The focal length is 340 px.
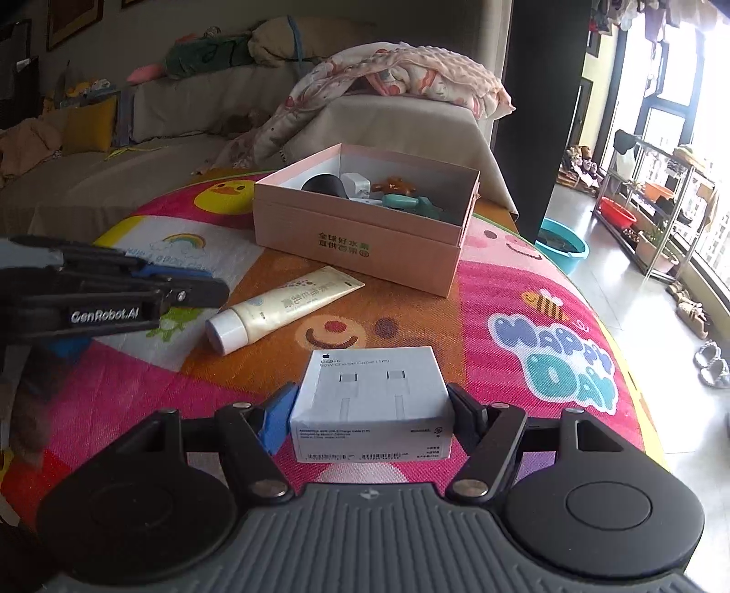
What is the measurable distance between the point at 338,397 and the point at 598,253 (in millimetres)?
2174

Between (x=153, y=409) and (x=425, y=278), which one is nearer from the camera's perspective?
(x=153, y=409)

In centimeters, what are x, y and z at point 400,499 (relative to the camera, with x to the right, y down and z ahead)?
(0.6, 3.5, 5.4)

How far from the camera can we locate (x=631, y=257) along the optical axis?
1.751 metres

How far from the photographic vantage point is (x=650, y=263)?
5.023 ft

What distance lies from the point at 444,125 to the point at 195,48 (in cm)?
113.6

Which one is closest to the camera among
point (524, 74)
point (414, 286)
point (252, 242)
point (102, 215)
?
point (414, 286)

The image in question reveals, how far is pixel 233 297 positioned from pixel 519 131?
100.8cm

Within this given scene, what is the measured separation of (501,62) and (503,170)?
15.53 inches

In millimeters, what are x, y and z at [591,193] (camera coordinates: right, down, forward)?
(2124, -1100, 2622)

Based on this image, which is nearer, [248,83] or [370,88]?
[370,88]

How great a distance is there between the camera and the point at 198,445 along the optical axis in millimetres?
76

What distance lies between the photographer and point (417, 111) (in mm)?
475

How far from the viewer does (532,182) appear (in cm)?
100.7

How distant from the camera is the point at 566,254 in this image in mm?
1244

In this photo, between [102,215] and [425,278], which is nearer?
[425,278]

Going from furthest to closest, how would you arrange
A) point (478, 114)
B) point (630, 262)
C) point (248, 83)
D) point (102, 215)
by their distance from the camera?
point (630, 262) > point (248, 83) > point (102, 215) > point (478, 114)

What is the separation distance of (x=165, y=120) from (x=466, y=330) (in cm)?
148.2

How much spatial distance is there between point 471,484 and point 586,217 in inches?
109.25

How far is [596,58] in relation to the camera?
2.183 meters

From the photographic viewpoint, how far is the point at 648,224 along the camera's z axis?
174.6 centimetres

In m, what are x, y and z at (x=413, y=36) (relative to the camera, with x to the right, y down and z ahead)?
(0.146, -0.911, 0.868)

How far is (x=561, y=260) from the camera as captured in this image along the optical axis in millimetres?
1268
